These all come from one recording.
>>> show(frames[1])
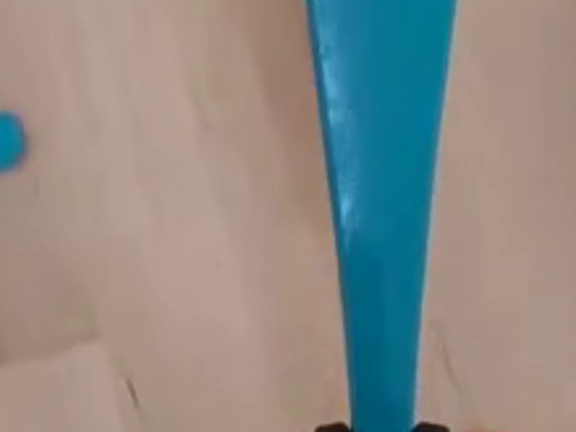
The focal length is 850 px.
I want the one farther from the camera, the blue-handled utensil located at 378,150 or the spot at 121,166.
The spot at 121,166

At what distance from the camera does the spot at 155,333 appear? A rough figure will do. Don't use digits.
Twenty-seven centimetres

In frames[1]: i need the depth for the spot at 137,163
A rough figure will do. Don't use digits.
Twenty-eight centimetres

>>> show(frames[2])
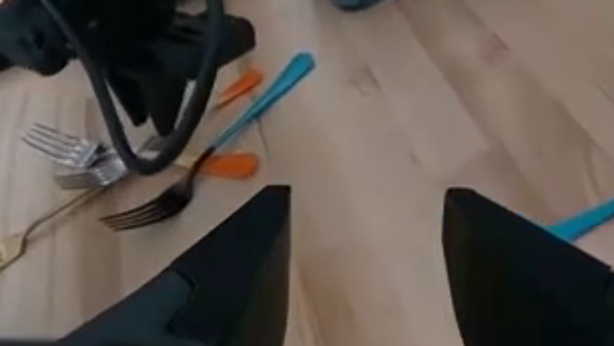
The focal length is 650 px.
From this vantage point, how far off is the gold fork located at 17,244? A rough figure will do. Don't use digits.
Forty-seven centimetres

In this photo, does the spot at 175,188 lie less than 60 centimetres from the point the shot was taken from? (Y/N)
Y

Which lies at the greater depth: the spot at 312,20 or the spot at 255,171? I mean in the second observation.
The spot at 312,20

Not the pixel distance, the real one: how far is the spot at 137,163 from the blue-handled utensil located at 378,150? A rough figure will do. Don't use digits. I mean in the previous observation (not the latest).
Nineteen centimetres

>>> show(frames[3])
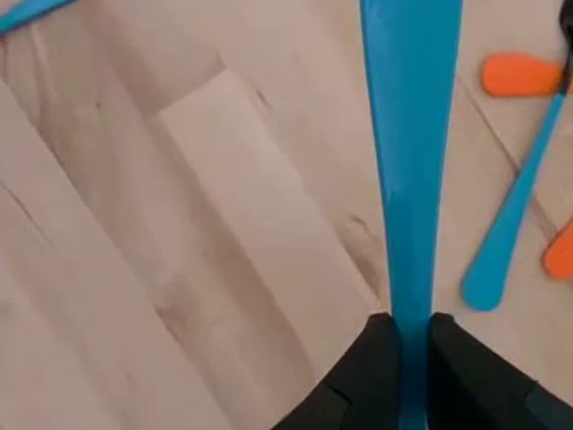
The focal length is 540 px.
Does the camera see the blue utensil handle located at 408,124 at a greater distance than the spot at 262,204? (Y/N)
N

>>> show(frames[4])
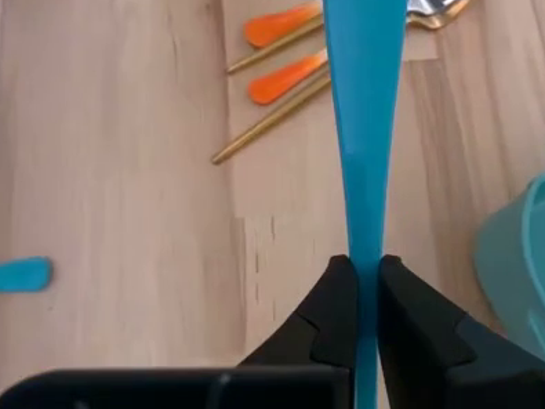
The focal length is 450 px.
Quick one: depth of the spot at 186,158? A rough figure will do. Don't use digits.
Twenty-seven centimetres

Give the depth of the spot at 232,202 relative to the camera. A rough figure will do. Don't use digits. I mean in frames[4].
Twenty-six centimetres

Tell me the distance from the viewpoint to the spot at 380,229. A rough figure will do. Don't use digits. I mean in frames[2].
Thirty-eight centimetres

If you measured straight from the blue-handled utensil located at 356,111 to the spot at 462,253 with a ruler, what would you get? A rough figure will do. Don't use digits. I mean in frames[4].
Eighteen centimetres

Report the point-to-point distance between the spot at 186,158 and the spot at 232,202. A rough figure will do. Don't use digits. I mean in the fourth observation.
Four centimetres

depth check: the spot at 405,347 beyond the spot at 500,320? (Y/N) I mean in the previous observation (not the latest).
N

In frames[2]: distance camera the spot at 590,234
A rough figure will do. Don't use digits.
Thirty-four centimetres

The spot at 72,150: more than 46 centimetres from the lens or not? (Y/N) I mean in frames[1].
N

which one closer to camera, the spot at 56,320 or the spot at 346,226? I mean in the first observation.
The spot at 346,226

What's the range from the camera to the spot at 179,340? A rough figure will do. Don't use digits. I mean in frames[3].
Twenty-six centimetres

